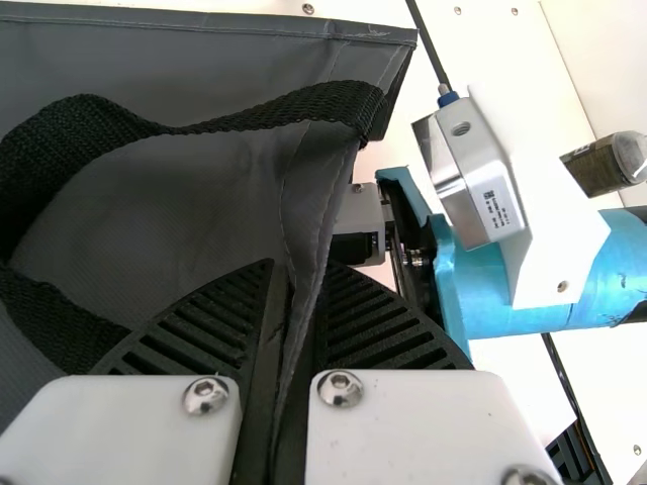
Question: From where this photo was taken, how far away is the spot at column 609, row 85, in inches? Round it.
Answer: 26 in

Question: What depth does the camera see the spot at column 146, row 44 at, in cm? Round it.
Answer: 29 cm

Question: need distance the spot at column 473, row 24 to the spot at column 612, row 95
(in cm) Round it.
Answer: 27 cm

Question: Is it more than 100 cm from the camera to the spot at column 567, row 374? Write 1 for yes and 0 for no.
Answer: 0

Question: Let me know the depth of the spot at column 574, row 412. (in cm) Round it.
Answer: 51 cm

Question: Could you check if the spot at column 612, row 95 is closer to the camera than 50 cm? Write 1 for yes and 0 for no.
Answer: 0

